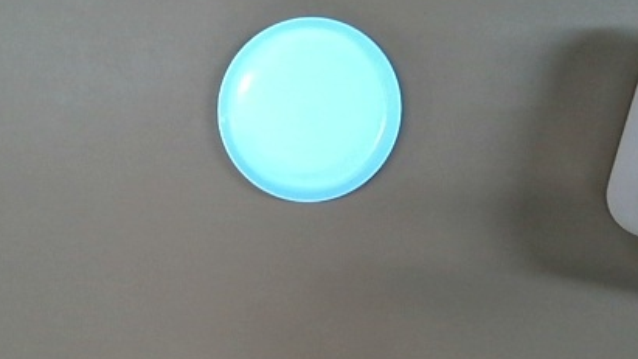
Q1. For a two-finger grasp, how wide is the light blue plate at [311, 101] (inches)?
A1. That'd be about 7.3in.

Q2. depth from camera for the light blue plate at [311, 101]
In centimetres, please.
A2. 62.1cm or so.

